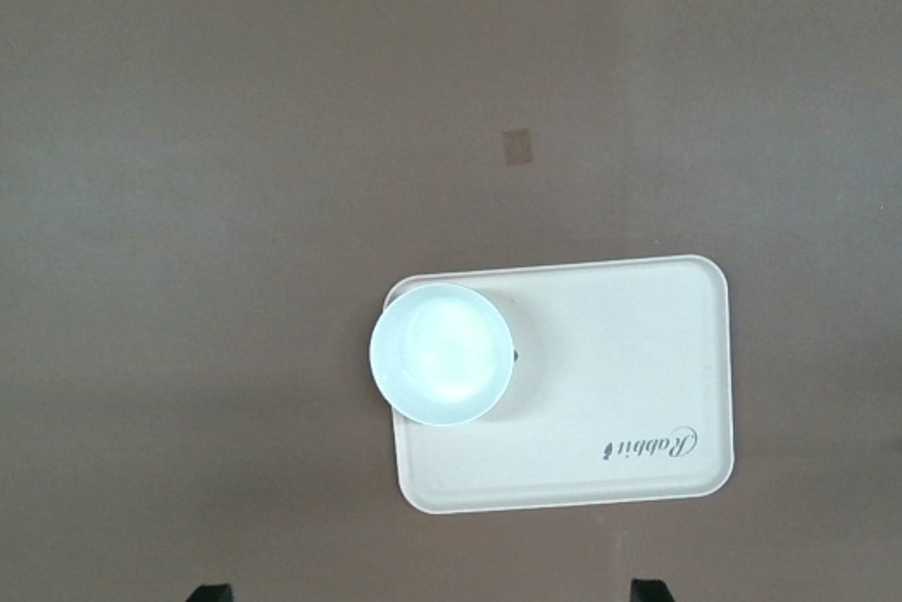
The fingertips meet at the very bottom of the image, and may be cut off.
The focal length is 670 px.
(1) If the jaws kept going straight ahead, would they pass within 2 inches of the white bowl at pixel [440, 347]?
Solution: Yes
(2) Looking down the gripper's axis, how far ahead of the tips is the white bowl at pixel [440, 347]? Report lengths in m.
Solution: About 0.428 meters
